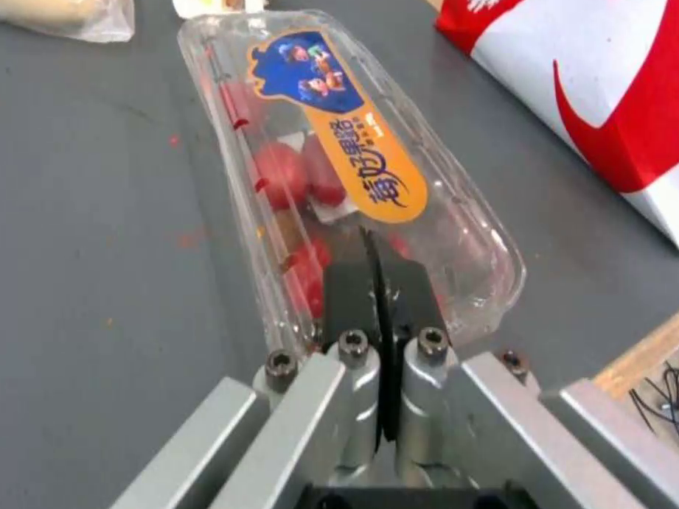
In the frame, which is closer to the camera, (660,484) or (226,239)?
(660,484)

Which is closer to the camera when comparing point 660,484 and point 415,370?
point 660,484

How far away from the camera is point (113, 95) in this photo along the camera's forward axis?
8.70 inches

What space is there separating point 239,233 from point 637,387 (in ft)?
0.694

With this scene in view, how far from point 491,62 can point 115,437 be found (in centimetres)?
36.8

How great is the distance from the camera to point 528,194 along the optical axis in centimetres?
25.8

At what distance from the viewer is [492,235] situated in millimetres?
223

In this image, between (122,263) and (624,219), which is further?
(624,219)

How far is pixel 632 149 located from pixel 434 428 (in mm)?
261

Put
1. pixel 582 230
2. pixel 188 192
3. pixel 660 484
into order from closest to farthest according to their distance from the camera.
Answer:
pixel 660 484
pixel 188 192
pixel 582 230

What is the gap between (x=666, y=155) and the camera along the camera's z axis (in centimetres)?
24.0

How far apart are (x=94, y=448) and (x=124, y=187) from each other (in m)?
0.103

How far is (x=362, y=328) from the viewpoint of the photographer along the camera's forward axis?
3.98 inches

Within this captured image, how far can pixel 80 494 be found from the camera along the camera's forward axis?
0.112 metres

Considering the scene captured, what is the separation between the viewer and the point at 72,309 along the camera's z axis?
143 mm

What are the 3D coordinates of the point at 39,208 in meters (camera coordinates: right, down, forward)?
(-0.141, -0.016, 0.166)

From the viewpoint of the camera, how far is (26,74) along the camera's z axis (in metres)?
0.214

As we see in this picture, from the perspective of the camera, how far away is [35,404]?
0.122 metres

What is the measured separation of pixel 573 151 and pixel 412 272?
26.6 centimetres

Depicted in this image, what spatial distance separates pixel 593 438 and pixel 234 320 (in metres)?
0.128

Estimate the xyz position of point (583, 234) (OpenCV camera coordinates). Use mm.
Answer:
(167, -10, 246)

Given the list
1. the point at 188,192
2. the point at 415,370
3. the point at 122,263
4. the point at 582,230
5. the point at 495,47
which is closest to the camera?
the point at 415,370

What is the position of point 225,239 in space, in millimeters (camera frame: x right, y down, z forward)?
(-57, -6, 179)
